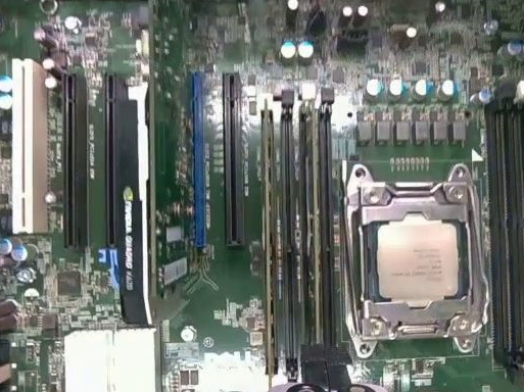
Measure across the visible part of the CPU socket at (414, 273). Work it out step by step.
True size ≈ 8.3 cm
Endpoints: (410, 181), (418, 336)
Size in pixels = √((418 − 410)² + (336 − 181)²) = 155 px
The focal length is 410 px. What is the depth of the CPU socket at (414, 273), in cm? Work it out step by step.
Depth = focal length × true size ÷ size in pixels = 410 × 8.3 ÷ 155 = 22.0 cm
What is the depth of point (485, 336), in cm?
22.1
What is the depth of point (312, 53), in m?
0.214
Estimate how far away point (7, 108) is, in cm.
20.4
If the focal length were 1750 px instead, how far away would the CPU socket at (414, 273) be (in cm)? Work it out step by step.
Depth = focal length × true size ÷ size in pixels = 1750 × 8.3 ÷ 155 = 93.7 cm
